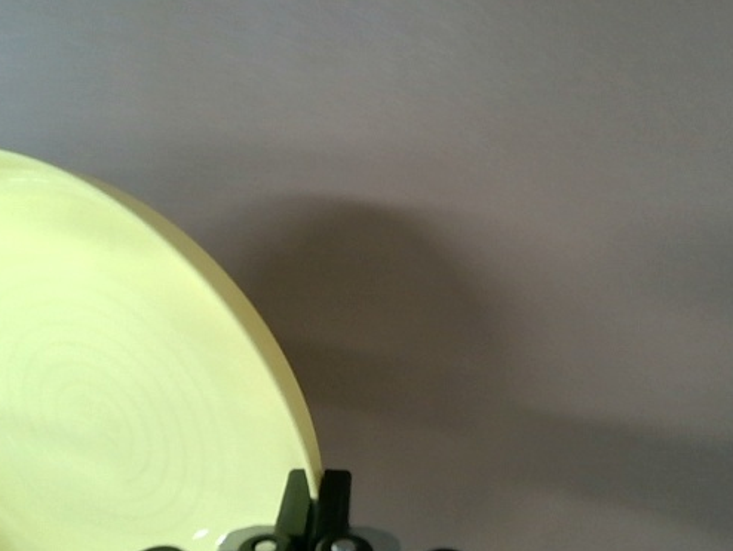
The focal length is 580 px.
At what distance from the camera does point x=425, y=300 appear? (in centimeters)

~23.4 cm

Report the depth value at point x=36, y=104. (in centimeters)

~28.1 cm

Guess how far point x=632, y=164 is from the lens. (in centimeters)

~19.6 cm

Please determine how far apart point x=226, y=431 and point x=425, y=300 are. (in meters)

~0.099 m

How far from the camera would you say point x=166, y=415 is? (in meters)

~0.177 m

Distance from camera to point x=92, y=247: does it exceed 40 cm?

No

